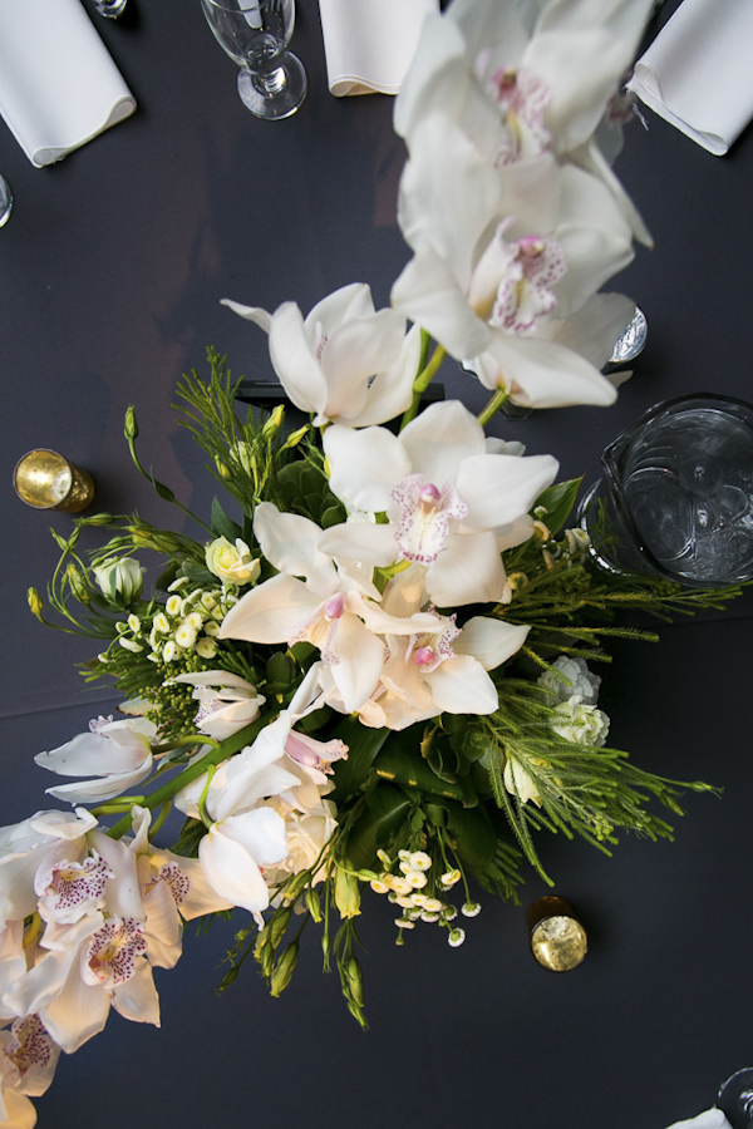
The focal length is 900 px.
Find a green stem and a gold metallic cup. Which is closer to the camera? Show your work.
Green stem: pixel (195, 772), depth ≈ 51.8 cm
Gold metallic cup: pixel (52, 482), depth ≈ 81.3 cm
Comparison: 51.8 < 81.3
Closer to the camera: green stem
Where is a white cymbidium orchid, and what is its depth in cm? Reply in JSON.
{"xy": [512, 267], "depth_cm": 34.0}
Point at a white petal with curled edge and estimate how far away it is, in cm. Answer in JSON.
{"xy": [542, 373], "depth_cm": 35.7}
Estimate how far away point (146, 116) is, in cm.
86.1
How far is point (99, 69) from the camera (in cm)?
83.9
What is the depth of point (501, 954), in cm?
78.5
